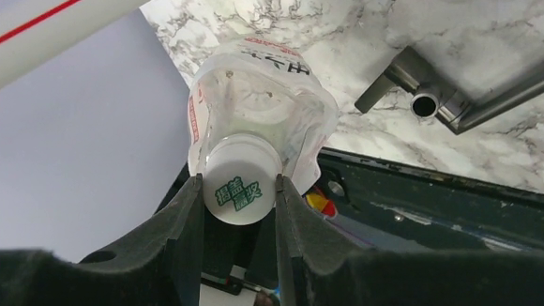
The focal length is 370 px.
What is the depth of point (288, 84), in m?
0.183
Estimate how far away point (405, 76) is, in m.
0.305
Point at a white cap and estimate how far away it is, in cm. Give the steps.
Location: (242, 170)
Edges: (231, 223), (250, 134)
Size in the image = sqrt((250 - 231)^2 + (223 - 134)^2) = 91 px
True size ≈ 3.7 cm
Distance from the camera = focal length * true size / size in the image = 370 * 3.7 / 91 = 15.0 cm
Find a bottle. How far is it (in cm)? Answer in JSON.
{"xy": [263, 116], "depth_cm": 18.3}
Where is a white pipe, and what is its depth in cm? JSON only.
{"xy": [19, 38], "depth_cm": 14.2}
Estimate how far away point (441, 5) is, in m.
0.273
